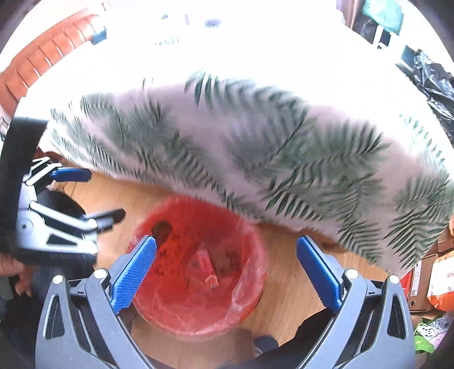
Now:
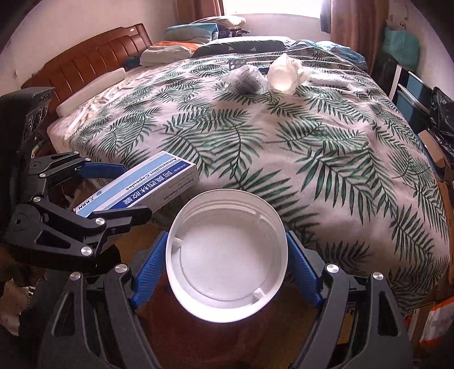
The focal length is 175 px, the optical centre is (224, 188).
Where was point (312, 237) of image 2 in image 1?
[305, 117]
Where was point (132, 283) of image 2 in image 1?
on the gripper
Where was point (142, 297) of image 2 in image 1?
on the gripper
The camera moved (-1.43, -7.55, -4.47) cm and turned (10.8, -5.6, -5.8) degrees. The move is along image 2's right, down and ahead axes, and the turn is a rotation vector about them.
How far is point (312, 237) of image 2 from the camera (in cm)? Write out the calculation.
Match in image 1: (305, 117)
Lens distortion: too large to triangulate
Estimated depth ≈ 15.9 cm
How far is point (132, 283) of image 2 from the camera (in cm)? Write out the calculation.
Match in image 1: it moves with the camera, so can't triangulate
Estimated depth ≈ 6.7 cm
